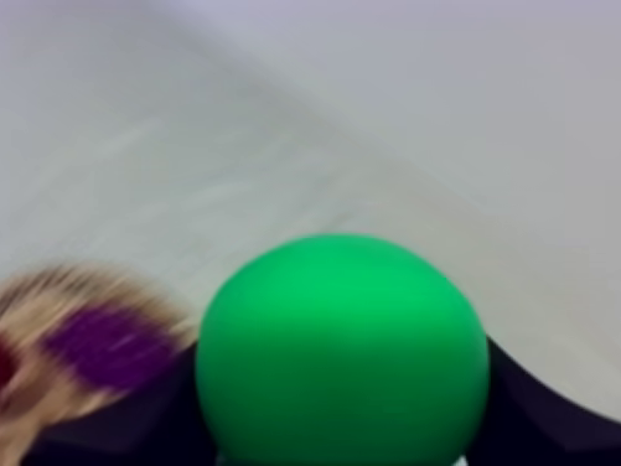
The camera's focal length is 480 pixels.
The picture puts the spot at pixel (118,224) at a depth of 42cm.
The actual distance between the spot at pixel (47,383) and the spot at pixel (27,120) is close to 29cm.
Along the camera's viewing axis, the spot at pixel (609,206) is 35cm out.
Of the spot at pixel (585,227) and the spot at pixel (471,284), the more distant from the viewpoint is the spot at pixel (471,284).
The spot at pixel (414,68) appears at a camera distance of 43cm.
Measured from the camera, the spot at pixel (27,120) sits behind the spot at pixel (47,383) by 12cm.
